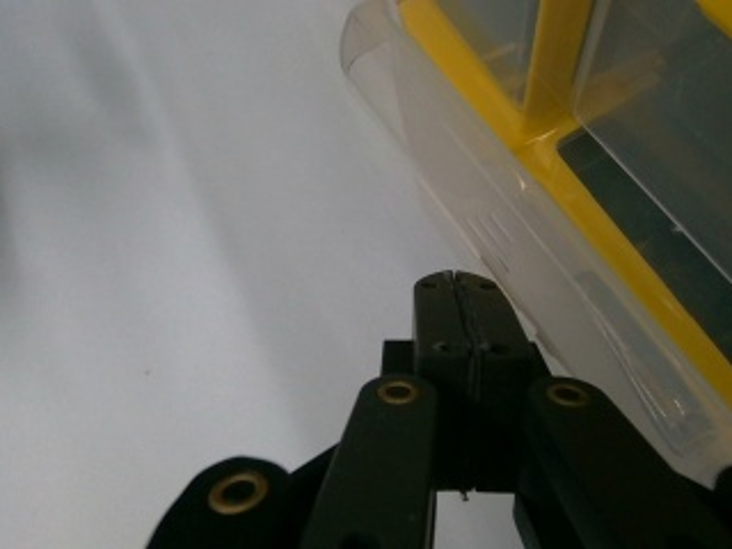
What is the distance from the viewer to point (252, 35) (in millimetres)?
260

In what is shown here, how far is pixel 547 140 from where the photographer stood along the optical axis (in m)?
0.18

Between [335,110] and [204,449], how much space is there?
15.3 cm

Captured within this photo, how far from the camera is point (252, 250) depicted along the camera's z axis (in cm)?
21.0

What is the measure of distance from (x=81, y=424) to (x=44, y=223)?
97mm

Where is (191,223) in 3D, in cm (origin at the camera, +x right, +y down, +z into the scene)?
(-7.5, -2.2, 22.1)

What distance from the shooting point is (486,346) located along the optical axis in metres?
0.08

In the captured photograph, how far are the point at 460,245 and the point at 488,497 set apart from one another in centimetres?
9.1

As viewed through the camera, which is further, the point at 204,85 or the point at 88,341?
the point at 204,85

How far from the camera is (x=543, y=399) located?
7.0cm

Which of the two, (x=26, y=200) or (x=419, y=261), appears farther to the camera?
(x=26, y=200)

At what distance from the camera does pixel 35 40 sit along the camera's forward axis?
0.29m

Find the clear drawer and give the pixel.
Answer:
[458, 149]

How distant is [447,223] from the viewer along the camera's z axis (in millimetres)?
199

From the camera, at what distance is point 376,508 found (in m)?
0.05

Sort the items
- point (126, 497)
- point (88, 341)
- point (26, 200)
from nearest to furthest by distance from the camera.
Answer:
point (126, 497)
point (88, 341)
point (26, 200)

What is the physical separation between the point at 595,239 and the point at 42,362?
0.22 metres

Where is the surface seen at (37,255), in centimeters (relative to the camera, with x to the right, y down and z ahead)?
(-14.3, -0.9, 22.9)
